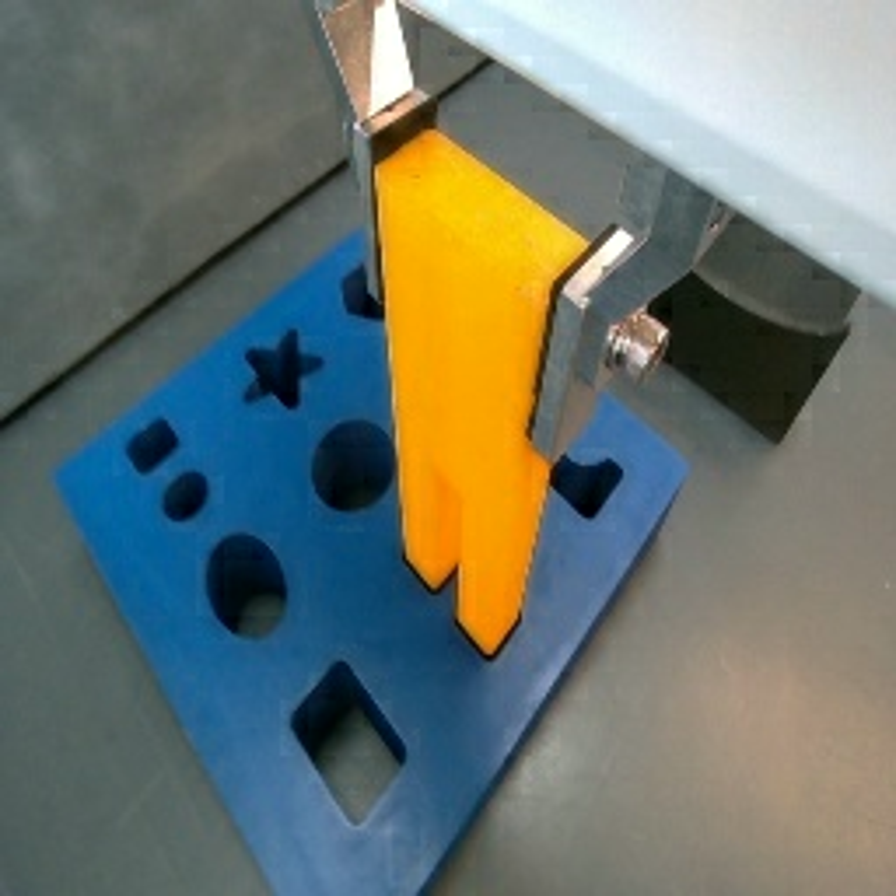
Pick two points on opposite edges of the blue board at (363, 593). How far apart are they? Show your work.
True size ~ 24.0 cm
Endpoints: (107, 430), (541, 707)
Size in pixels = sqrt((541 - 107)**2 + (707 - 430)**2) = 515 px
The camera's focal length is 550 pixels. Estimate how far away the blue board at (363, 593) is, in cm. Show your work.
Depth = focal length * true size / size in pixels = 550 * 24.0 / 515 = 25.6 cm
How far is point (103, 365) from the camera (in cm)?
37.3
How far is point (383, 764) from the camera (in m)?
0.257
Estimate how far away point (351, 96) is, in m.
0.126
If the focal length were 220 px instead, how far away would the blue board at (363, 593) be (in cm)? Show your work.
Depth = focal length * true size / size in pixels = 220 * 24.0 / 515 = 10.3 cm
